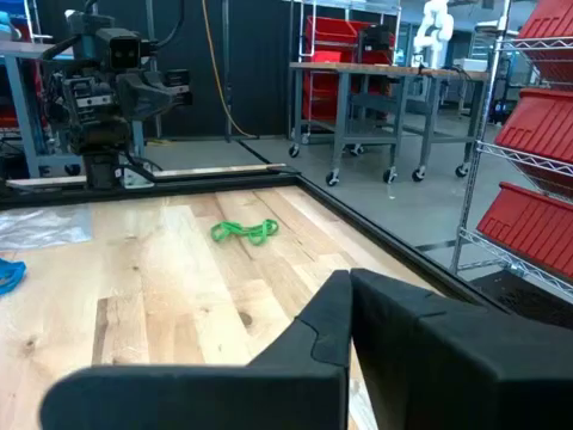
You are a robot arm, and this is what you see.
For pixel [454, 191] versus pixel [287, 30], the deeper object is pixel [287, 30].
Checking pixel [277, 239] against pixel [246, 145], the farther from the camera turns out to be pixel [246, 145].
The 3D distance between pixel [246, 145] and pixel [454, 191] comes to 8.1 feet.
